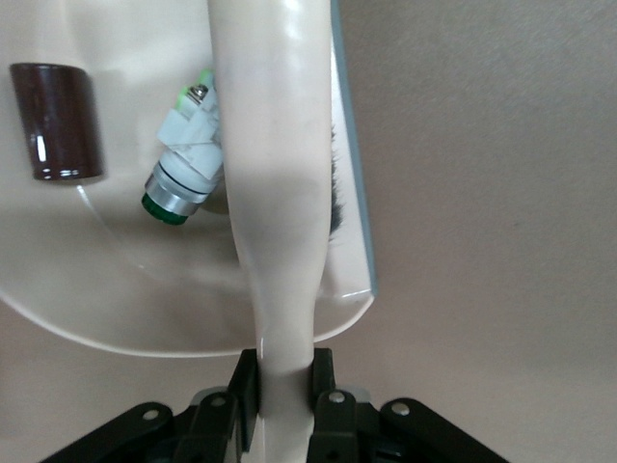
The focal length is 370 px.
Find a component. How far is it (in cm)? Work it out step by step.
Pixel: (183, 165)
Opposite edges: (172, 223), (211, 72)
Span in pixels = √((211 - 172)² + (223 - 72)²) = 156 px
True span ≈ 7.1 cm
Distance = focal length × true span / span in pixels = 370 × 7.1 / 156 = 16.8 cm
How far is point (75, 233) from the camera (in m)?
0.20
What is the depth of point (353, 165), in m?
0.18
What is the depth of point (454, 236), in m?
0.19
